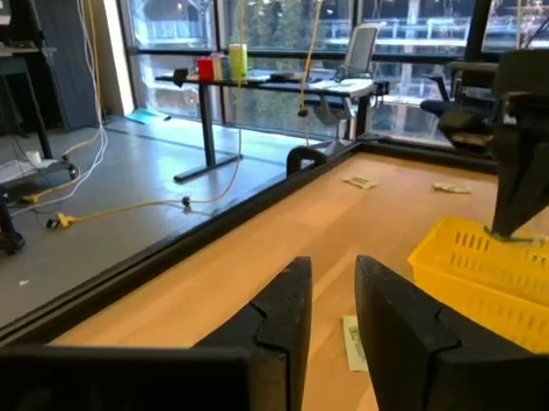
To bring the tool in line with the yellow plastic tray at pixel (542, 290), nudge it right.
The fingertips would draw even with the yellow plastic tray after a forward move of 20.8 cm.
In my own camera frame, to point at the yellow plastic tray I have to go down.
